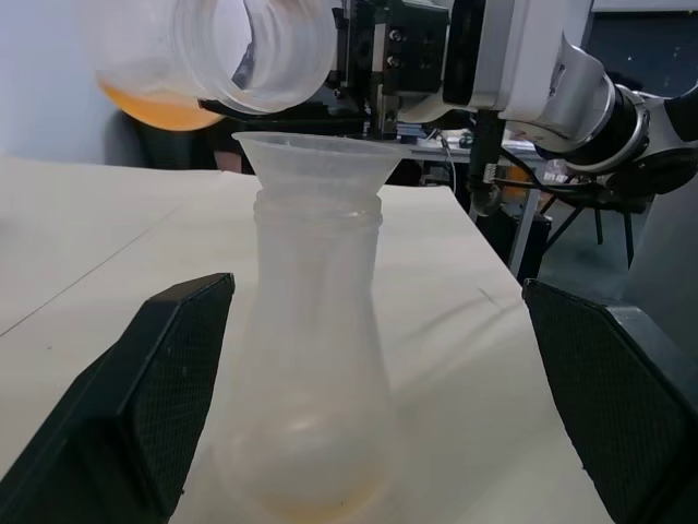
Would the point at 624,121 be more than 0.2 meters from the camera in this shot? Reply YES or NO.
YES.
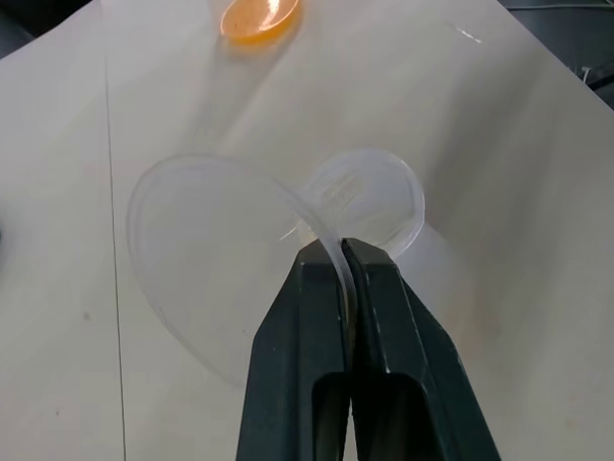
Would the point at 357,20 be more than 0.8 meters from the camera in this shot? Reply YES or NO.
NO.
